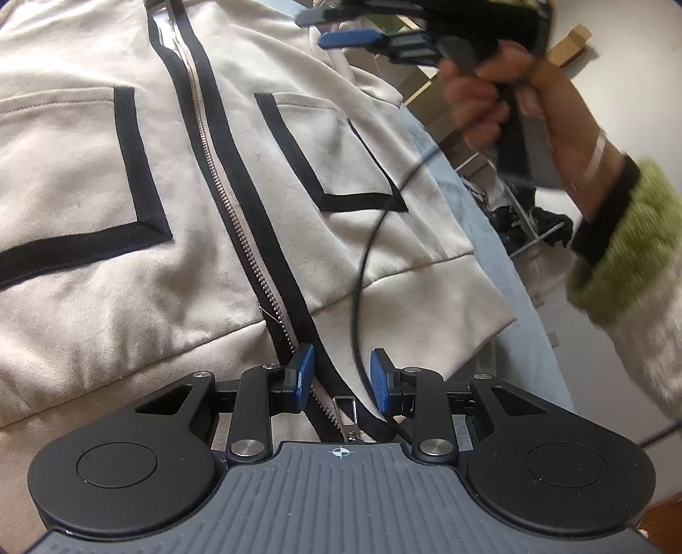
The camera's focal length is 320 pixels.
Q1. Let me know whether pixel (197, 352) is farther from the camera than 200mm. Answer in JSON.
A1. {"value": false}

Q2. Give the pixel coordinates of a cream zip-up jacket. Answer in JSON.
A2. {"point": [106, 277]}

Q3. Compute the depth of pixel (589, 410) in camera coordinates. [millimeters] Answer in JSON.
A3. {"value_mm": 1175}

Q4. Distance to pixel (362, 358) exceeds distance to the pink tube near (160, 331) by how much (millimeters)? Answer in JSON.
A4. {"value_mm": null}

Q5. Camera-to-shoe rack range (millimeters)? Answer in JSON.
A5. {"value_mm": 1099}

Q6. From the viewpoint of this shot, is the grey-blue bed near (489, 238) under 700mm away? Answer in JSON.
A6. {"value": true}

